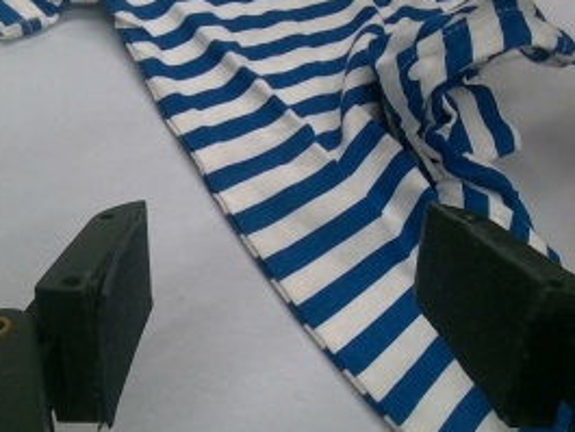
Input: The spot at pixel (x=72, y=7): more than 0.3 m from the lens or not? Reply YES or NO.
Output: NO
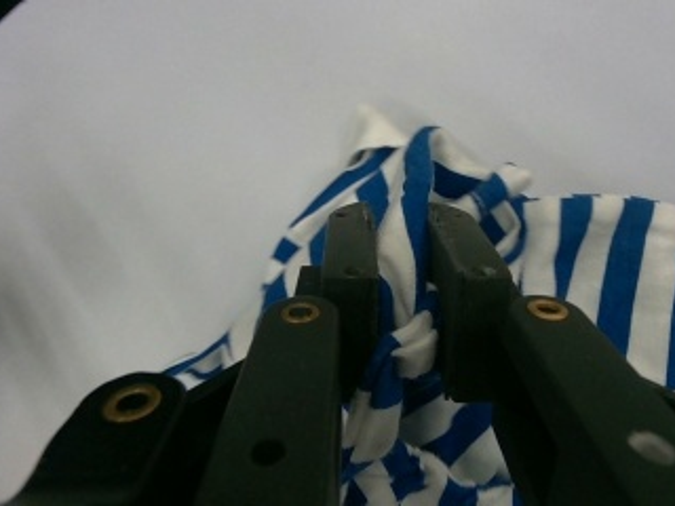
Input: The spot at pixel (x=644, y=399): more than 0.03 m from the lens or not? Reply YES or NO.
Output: YES
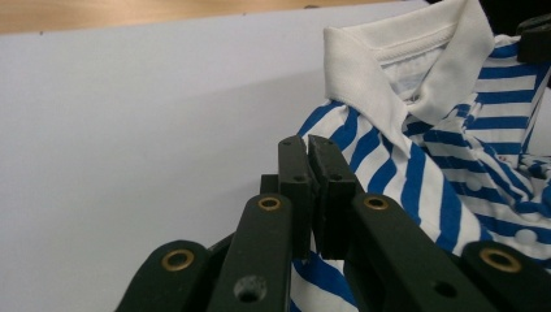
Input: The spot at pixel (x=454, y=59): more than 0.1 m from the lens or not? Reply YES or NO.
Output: YES
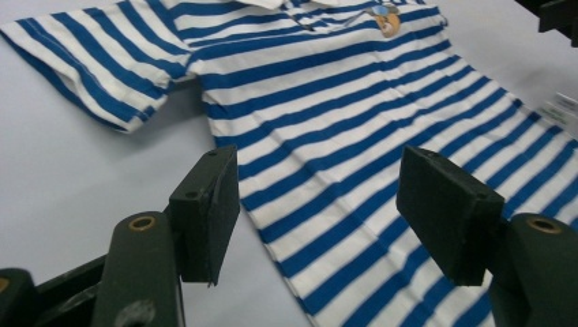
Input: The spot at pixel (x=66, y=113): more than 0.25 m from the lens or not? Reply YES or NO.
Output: NO
